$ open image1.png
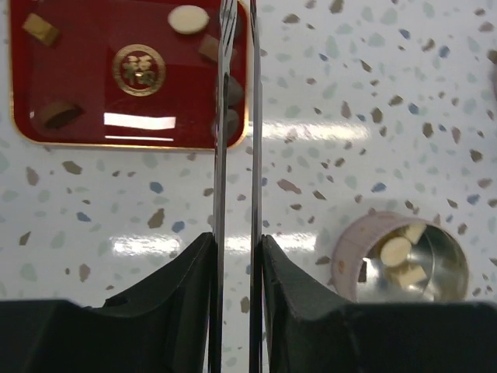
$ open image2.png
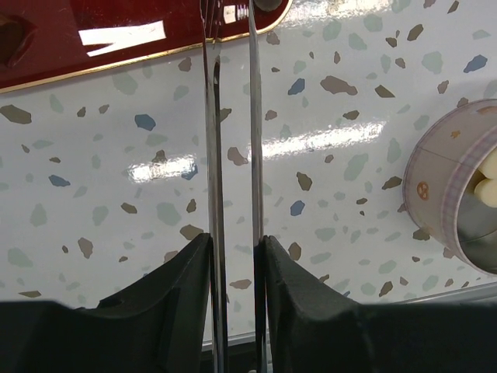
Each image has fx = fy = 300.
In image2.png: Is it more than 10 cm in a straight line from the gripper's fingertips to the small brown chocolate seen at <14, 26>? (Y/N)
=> Y.
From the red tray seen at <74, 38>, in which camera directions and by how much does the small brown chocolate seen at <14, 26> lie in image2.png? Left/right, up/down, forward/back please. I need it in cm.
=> Left 3.6 cm, up 0.4 cm, back 0.6 cm.
